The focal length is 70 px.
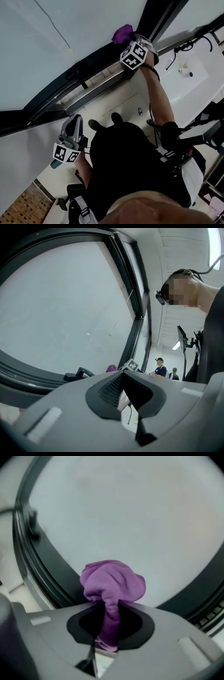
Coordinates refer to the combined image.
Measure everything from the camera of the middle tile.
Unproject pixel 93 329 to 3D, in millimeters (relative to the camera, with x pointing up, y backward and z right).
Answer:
(53, -339, -96)

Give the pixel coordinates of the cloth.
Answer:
(111, 368)

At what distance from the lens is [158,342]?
2963 mm

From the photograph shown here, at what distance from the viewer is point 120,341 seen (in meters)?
0.579

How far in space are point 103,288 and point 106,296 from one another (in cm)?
5.2

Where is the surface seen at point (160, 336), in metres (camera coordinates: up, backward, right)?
(0.166, -2.428, 2.141)

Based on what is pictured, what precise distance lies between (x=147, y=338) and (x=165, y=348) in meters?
1.833

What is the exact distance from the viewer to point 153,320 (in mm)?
1875

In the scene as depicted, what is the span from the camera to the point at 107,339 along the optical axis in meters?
0.440

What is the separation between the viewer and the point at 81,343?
0.966 ft

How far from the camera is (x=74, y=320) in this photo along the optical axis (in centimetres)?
25.5

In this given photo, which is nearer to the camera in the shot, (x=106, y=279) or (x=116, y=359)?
(x=106, y=279)

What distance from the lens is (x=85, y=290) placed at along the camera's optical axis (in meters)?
0.256

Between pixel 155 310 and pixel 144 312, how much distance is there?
121.7 cm

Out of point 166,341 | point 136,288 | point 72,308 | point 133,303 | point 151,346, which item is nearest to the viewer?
point 72,308

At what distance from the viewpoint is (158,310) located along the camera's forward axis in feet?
4.793

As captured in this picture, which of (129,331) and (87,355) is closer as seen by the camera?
(87,355)

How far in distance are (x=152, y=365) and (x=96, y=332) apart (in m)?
3.667
